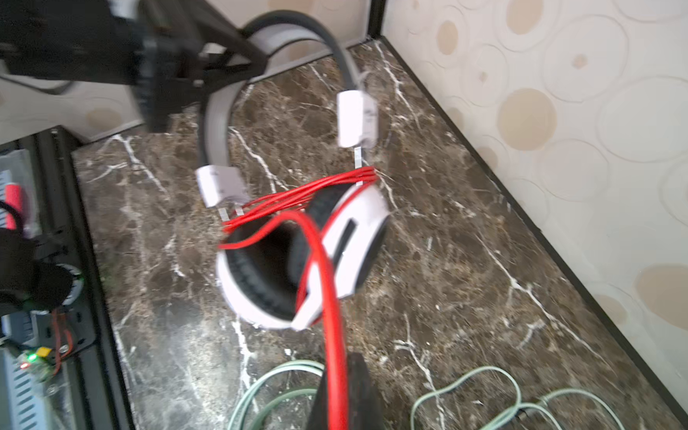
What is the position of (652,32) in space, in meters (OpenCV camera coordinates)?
(0.356, -0.198, 0.302)

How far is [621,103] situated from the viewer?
1.146ft

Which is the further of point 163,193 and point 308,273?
point 163,193

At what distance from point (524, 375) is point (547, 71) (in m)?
0.448

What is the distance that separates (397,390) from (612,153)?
0.455m

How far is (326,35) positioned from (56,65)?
15.6 centimetres

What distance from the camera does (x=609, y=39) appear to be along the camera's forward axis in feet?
1.100

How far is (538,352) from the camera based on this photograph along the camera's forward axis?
1.378 ft

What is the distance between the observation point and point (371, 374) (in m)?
0.394

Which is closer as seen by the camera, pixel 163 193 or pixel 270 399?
pixel 270 399

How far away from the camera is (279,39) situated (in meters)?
0.211

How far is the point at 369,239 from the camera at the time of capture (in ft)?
0.609

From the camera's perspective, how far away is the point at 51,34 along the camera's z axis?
0.137 meters

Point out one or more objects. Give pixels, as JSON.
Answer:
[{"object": "thin red cable", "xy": [308, 193]}]

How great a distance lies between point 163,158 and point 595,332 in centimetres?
83.0

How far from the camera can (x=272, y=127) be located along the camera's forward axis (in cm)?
54.8

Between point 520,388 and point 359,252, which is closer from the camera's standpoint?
point 359,252

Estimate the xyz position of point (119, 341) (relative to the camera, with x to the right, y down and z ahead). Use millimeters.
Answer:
(-337, 178, 391)
